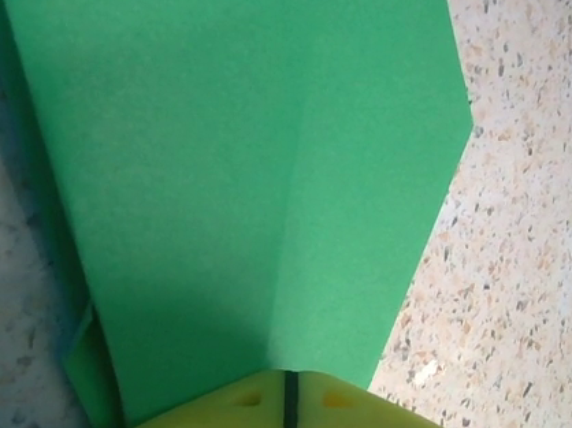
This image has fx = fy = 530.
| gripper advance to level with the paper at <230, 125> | 1.2 centimetres |
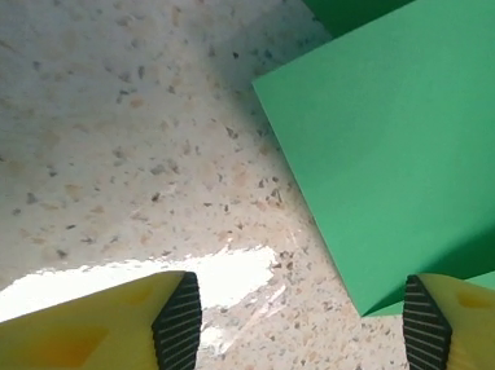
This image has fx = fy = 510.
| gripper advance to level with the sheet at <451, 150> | 6.4 centimetres |
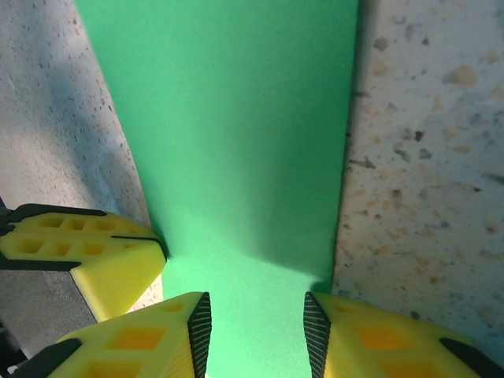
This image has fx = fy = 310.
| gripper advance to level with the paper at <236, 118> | 1.5 centimetres |
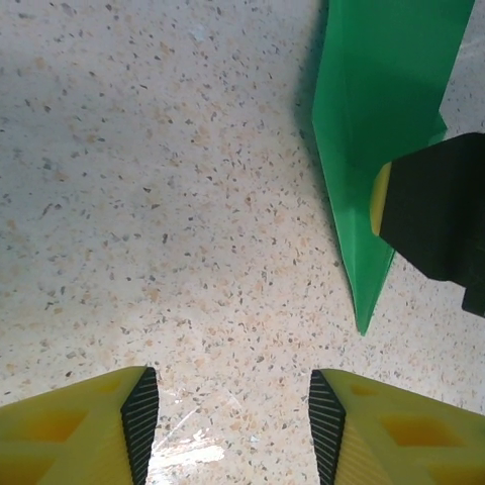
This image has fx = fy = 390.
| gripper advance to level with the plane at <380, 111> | 16.3 centimetres |
